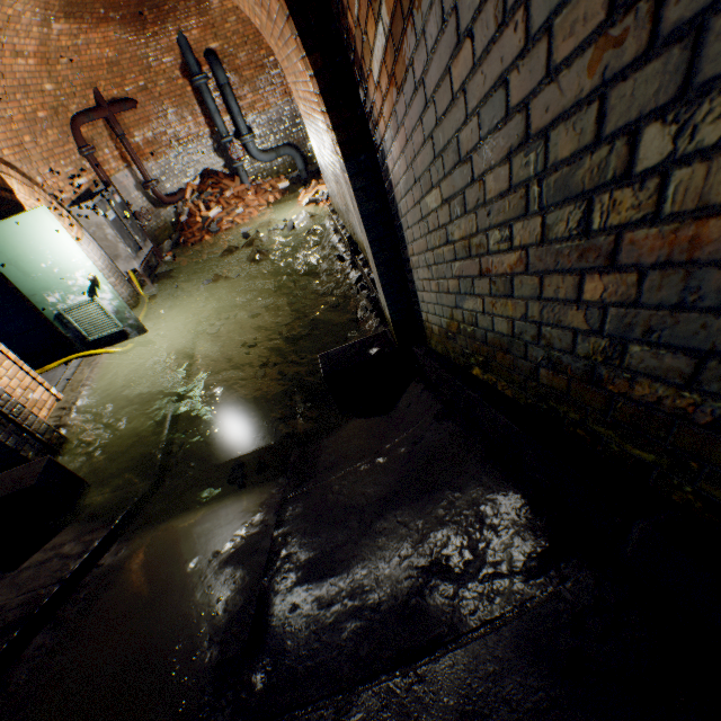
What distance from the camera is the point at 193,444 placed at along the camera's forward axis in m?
4.36

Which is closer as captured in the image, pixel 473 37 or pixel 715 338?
pixel 715 338

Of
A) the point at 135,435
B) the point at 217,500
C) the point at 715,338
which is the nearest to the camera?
the point at 715,338

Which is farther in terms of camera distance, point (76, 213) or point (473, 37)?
point (76, 213)

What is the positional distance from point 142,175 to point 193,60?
290cm

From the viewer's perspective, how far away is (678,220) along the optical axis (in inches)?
23.6

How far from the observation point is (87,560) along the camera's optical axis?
281 centimetres

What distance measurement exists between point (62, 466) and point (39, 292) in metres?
3.14

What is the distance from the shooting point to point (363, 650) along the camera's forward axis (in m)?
1.29

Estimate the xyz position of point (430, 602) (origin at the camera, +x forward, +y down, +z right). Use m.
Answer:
(1.30, 0.87, 0.25)

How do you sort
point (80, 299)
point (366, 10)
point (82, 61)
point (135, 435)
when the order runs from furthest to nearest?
point (82, 61) → point (80, 299) → point (135, 435) → point (366, 10)

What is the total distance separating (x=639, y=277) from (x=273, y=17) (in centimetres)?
468

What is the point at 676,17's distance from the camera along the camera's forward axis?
50 centimetres

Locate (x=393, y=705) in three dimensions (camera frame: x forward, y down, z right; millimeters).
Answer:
(1086, 1040, 100)

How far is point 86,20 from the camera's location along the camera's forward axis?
6.41 metres

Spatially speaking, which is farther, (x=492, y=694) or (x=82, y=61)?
(x=82, y=61)

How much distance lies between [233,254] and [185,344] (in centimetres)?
264

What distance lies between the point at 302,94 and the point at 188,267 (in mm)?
4688

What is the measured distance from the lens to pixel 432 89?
125 centimetres

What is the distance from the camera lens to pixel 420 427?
92.4 inches

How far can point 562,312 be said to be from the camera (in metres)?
1.01

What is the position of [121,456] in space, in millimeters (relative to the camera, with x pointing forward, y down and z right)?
(4297, 1148, -2853)

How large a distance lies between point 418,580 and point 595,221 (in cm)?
136
